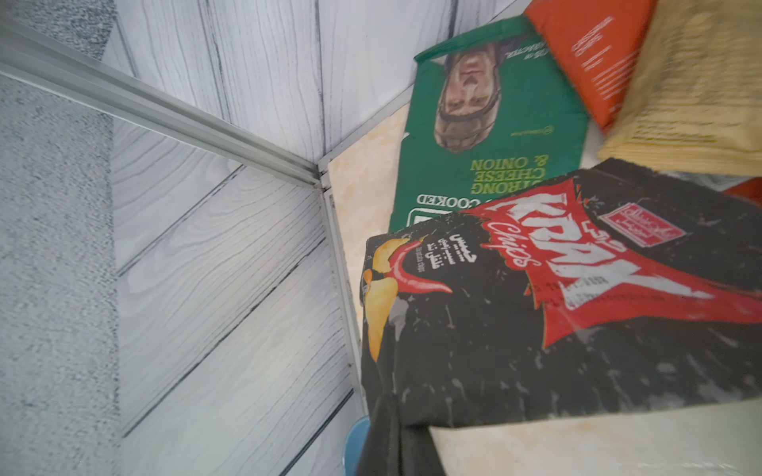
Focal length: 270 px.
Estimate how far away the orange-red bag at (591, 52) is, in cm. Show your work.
Real size: about 7.8 cm
Edge pixels: (542, 36), (634, 67)
Size in the image = sqrt((634 - 542)^2 + (67 - 36)^2) = 97 px
Distance = focal length * real size / size in the image = 270 * 7.8 / 97 = 21.7 cm
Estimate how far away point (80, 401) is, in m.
0.21
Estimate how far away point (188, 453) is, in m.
0.25
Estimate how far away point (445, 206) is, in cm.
28.6
